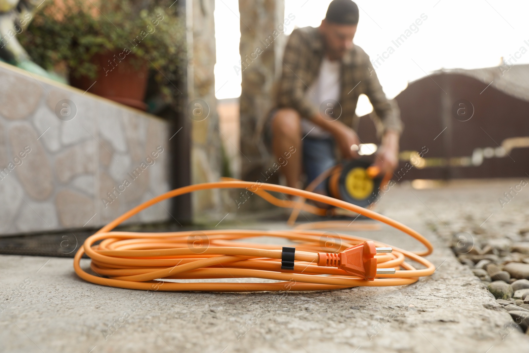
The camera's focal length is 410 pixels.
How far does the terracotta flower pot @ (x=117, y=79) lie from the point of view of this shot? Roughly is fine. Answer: 157 cm.
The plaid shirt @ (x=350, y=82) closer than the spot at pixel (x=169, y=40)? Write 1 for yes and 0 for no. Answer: 0
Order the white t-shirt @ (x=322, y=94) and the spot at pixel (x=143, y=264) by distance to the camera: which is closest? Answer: The spot at pixel (x=143, y=264).
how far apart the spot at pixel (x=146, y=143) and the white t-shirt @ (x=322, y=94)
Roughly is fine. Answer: 86 cm.
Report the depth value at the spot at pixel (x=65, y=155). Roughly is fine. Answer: 135 cm.
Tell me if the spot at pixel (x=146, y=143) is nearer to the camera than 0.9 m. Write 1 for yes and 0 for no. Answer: 0
